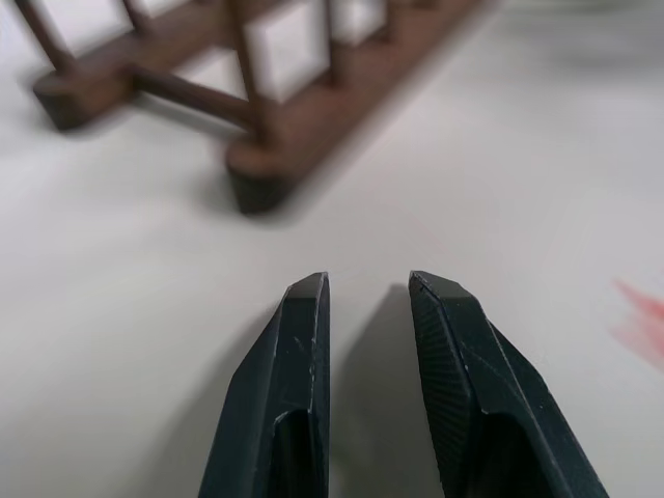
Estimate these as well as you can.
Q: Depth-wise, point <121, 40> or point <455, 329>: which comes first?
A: Point <455, 329> is closer.
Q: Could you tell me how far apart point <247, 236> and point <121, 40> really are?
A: My estimate is 12.5 cm.
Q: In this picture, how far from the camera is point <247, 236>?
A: I'd say 12.5 cm.
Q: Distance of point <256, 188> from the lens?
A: Its depth is about 12.3 cm.
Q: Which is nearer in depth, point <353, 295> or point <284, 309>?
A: It looks like point <284, 309> is nearer.
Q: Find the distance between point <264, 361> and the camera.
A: The depth is 6.9 cm.
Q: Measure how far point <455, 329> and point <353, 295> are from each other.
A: About 4.2 cm.
